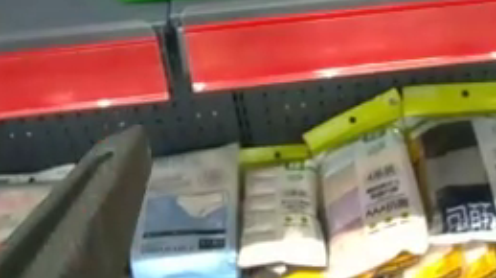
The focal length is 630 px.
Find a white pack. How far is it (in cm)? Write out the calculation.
Location: (280, 227)
Edges: (244, 207), (316, 207)
Size in the image = 316 - 244 = 72 px
True size ≈ 8.5 cm
Distance from the camera = focal length * true size / size in the image = 630 * 8.5 / 72 = 74.4 cm
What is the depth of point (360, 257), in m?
0.677
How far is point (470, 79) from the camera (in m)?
0.791
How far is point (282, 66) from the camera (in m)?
0.381
